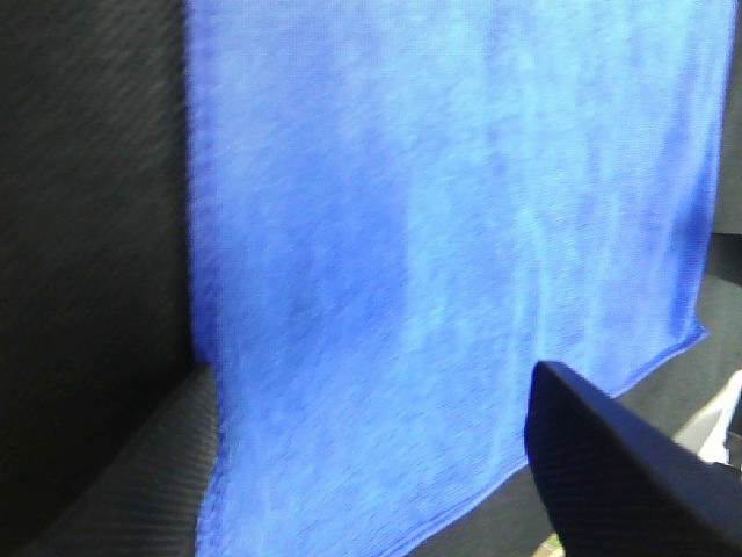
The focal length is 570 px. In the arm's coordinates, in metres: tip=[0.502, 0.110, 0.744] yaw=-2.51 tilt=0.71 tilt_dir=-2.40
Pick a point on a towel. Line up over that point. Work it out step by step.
Towel: pixel (449, 194)
Where the gripper would land: (307, 365)
Error right in the picture ~ 0.053 m
Error up in the picture ~ 0.035 m
Picture right, in the arm's axes = (cos(yaw), sin(yaw)) = (cos(-2.51), sin(-2.51)) = (-0.807, -0.590)
Picture up, in the arm's axes = (-sin(yaw), cos(yaw)) = (0.590, -0.807)
Move = error right * picture right + error up * picture up = 0.053 * (-0.807, -0.590) + 0.035 * (0.590, -0.807) = (-0.022, -0.060) m
New position = tip + move = (0.502, 0.110) + (-0.022, -0.060) = (0.480, 0.050) m
Length of the move = sqrt((-0.022)**2 + (-0.060)**2) = 0.064 m
Already lined up (within 0.02 m)? 0.064 >= 0.02, so no
